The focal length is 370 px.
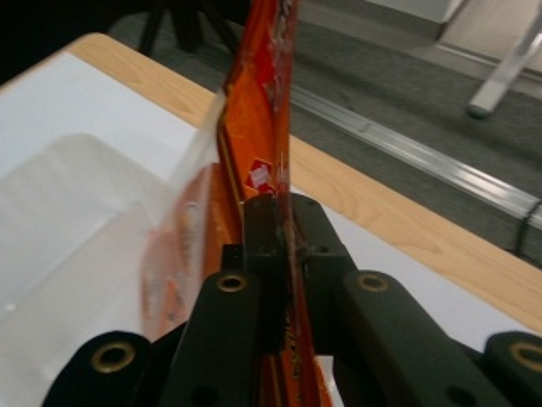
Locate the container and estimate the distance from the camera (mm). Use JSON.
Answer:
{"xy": [41, 221], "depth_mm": 268}

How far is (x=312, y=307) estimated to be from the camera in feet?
0.255

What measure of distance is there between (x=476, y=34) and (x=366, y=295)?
1.765 m

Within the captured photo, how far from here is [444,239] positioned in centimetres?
32.5

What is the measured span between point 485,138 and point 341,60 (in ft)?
1.958

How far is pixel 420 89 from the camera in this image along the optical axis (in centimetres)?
136.0

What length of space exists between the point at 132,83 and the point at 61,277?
0.963 feet

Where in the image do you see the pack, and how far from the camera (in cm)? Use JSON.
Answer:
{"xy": [261, 128], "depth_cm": 13.1}

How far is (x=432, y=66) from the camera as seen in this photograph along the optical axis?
1.421 meters

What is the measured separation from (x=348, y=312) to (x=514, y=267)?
0.305 m

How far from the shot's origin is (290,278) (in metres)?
0.080

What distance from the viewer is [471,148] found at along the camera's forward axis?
1.206 metres

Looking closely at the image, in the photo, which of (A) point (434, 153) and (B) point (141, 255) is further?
(A) point (434, 153)

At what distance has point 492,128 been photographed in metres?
1.245

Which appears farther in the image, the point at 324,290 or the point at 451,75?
the point at 451,75

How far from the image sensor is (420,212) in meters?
0.340

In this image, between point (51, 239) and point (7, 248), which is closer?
point (7, 248)

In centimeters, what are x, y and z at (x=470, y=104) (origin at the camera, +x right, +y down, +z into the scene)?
(65.3, -32.7, 125.2)

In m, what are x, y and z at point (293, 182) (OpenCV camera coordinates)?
(0.021, -0.020, 0.359)
